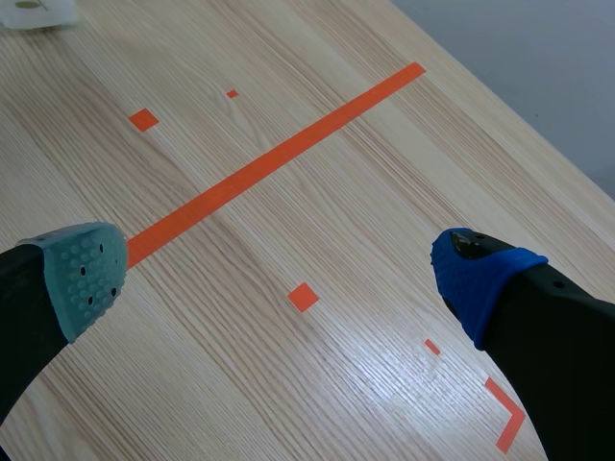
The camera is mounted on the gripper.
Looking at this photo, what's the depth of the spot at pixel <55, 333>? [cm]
Depth: 8.9 centimeters.

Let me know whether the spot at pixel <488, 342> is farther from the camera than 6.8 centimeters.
Yes

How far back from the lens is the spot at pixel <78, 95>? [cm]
33.6 centimeters from the camera.

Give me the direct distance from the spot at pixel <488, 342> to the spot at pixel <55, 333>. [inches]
The distance is about 4.2 inches.

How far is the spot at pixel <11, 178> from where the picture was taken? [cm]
Maybe 29.3 centimeters.

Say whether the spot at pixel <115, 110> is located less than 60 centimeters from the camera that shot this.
Yes

